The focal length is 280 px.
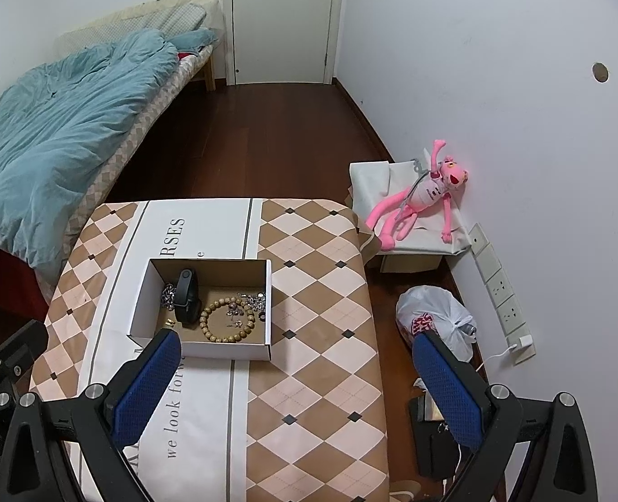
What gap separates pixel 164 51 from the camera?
1.019 m

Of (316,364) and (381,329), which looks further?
(381,329)

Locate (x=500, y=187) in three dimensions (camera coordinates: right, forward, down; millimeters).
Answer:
(546, 644, -180)

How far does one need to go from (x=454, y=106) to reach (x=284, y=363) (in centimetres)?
94.1

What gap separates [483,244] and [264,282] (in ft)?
2.275

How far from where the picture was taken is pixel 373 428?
0.998 ft

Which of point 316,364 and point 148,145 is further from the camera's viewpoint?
point 148,145

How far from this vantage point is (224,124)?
5.297ft

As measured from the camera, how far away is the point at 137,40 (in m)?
1.090

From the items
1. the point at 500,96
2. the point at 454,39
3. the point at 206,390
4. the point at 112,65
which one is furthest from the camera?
the point at 112,65

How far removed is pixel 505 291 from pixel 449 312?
182 millimetres

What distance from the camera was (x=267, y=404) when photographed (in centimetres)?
31.6

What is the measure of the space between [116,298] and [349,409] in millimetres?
398

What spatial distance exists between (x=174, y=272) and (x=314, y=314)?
0.216 metres

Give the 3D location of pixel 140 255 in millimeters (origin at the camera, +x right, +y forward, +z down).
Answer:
(-300, 435, 7)

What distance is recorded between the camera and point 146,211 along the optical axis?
1.638ft

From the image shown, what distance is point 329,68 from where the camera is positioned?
210.1cm

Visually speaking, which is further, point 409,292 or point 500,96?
point 409,292

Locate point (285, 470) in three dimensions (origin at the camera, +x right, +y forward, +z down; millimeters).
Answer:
(-25, 263, 269)

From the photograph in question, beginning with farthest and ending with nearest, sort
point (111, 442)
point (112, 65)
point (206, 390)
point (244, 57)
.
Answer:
1. point (244, 57)
2. point (112, 65)
3. point (206, 390)
4. point (111, 442)

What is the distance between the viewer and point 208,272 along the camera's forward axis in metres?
0.382

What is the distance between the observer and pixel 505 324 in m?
0.638

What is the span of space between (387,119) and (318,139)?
43.7 centimetres
